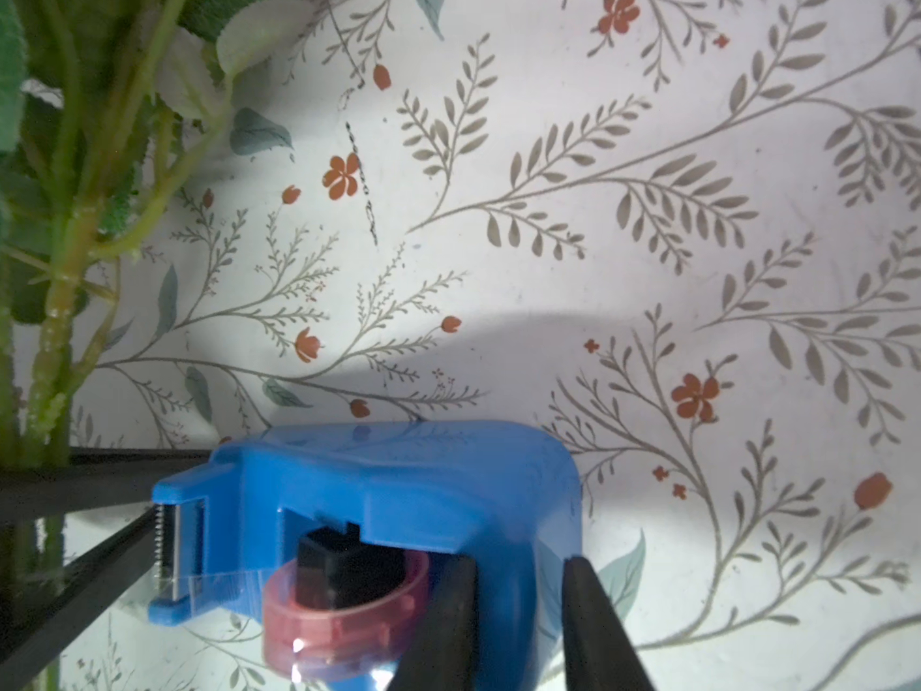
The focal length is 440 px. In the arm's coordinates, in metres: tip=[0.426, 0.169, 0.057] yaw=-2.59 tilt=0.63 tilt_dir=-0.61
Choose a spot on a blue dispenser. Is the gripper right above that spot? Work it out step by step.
Blue dispenser: pixel (387, 488)
Spot straight below the gripper: (523, 584)
Offset right in the image ≈ -0.029 m
Offset up in the image ≈ 0.019 m
Image right, in the arm's axes = (cos(yaw), sin(yaw)) = (cos(-2.59), sin(-2.59)) = (-0.852, -0.524)
Image up, in the arm's axes = (-sin(yaw), cos(yaw)) = (0.524, -0.852)
Move = offset right · image right + offset up · image up = -0.029 · (-0.852, -0.524) + 0.019 · (0.524, -0.852) = (0.035, -0.001) m
Target = tip + move = (0.426, 0.169) + (0.035, -0.001) = (0.461, 0.168) m
Length of the move = √(0.035² + (-0.001)²) = 0.035 m
Lined up (within 0.02 m)? 0.035 ≥ 0.02, so no
